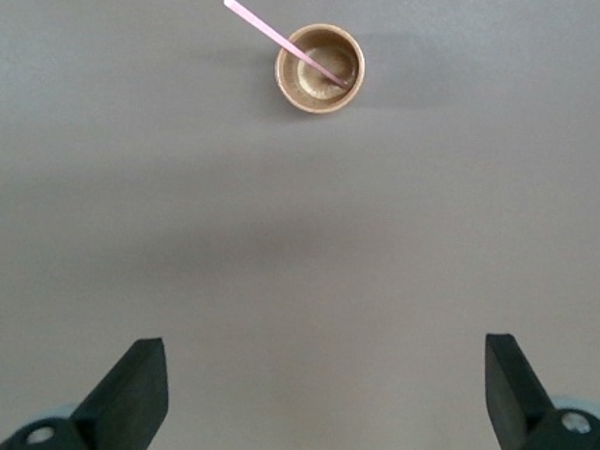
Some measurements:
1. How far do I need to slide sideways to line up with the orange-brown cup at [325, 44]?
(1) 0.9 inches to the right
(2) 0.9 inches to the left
(2) 0.9 inches to the left
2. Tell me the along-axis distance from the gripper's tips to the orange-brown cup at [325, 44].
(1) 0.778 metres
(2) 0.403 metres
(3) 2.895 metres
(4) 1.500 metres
(2) 0.403 metres
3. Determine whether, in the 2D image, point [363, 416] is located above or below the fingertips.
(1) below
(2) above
(1) below
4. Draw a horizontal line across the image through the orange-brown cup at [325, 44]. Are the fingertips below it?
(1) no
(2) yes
(2) yes
